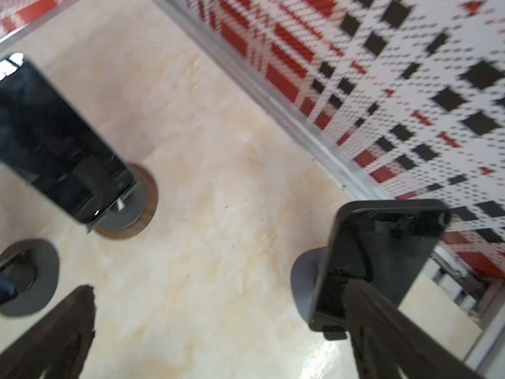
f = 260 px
<question>How far forward until the jaws are level with the dark phone at pixel x=386, y=235 (cm)? Write numbers in words.</question>
<answer>Seven centimetres</answer>
<question>How far left or right of the fingertips is the dark phone at pixel x=386, y=235 (cm)? Write numbers in words.</question>
<answer>Eleven centimetres to the right</answer>
